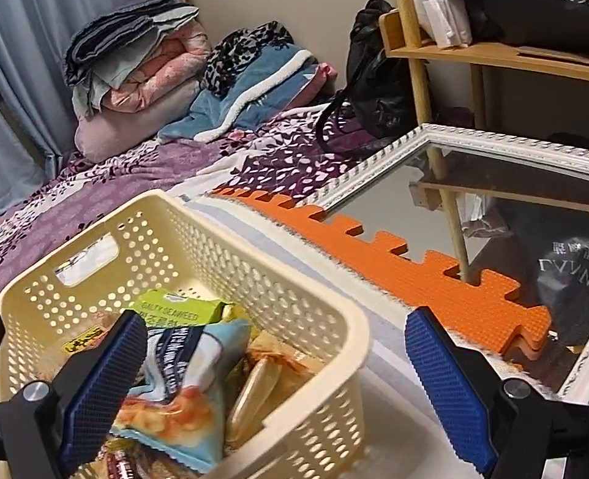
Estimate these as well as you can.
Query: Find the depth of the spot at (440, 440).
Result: about 0.187 metres
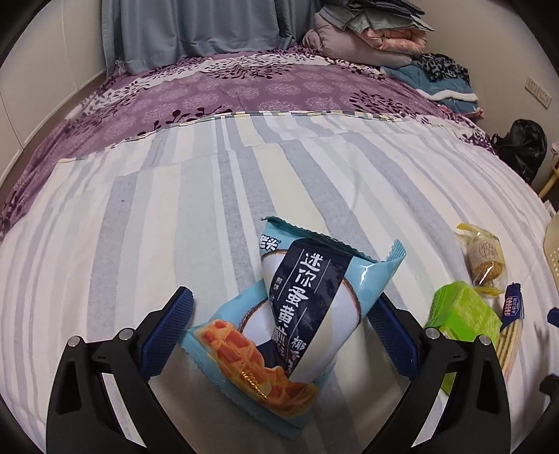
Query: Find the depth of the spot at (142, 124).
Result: about 0.384 metres
